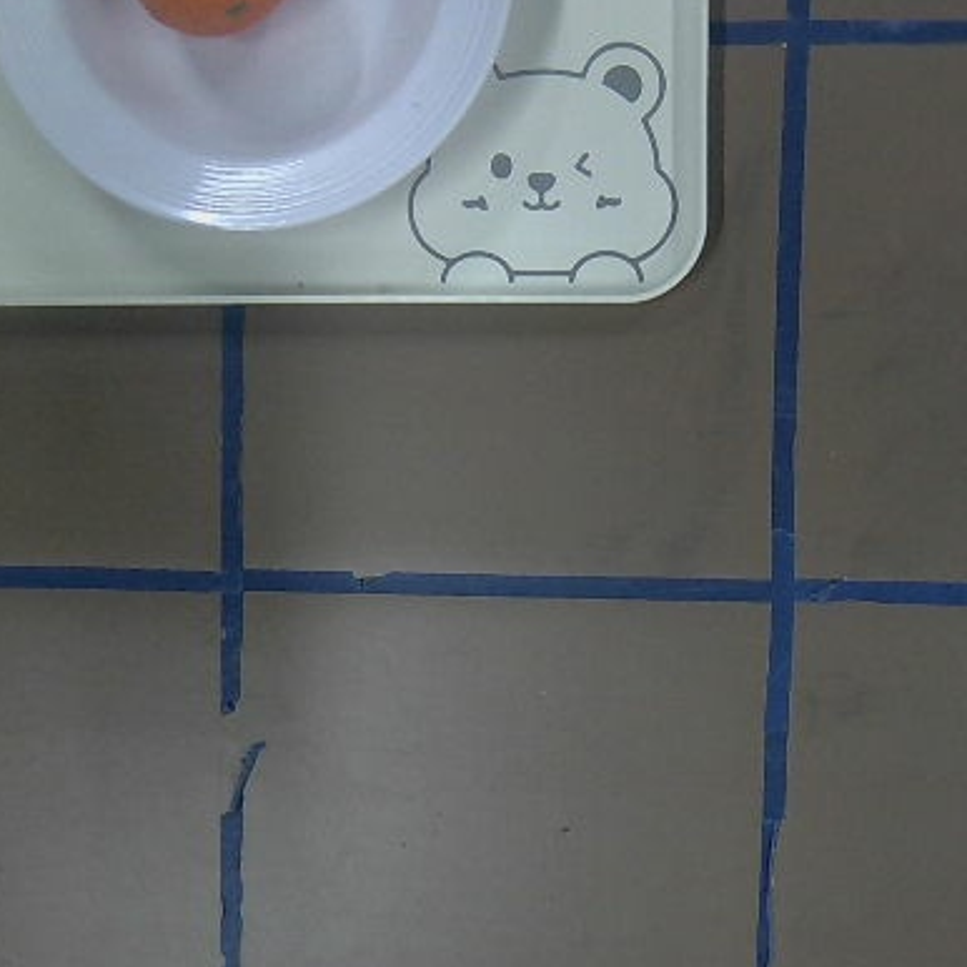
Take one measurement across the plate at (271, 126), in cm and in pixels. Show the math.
Physical span ≈ 19.1 cm
Opposite edges: (26, 110), (464, 110)
Span in the image = 464 - 26 = 438 px
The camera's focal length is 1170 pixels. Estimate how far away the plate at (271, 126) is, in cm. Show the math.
Distance from the camera = focal length * physical span / span in the image = 1170 * 19.1 / 438 = 51.0 cm
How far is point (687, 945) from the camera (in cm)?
52.3
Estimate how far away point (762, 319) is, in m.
0.503
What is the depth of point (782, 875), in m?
0.519
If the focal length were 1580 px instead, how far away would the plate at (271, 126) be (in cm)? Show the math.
Distance from the camera = focal length * physical span / span in the image = 1580 * 19.1 / 438 = 68.9 cm
